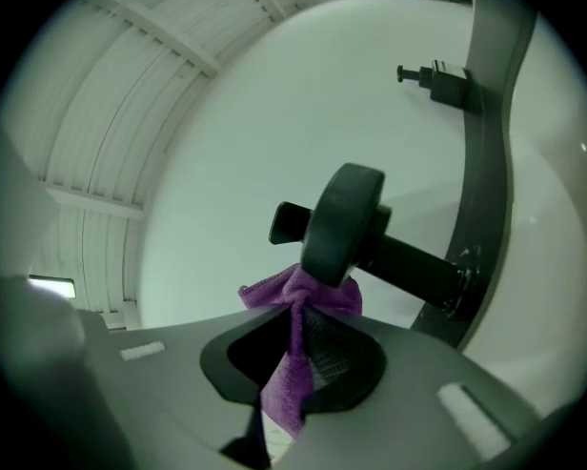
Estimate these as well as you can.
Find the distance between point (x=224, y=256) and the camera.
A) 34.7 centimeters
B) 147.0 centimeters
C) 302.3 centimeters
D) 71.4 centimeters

A)

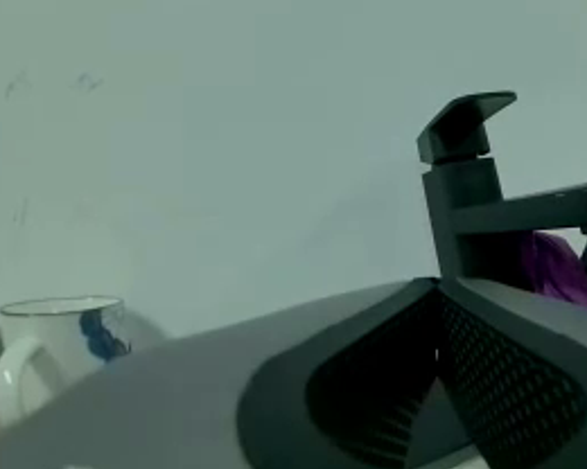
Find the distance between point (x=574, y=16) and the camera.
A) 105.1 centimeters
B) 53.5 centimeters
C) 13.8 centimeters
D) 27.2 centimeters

D)

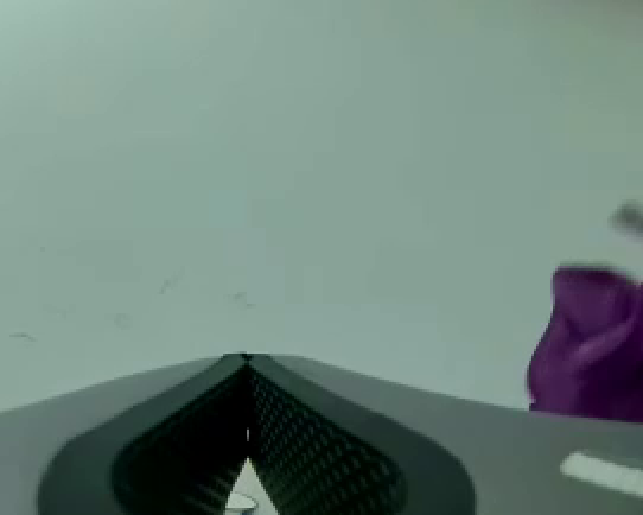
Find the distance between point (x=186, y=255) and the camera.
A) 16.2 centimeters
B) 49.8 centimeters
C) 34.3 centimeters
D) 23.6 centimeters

C)

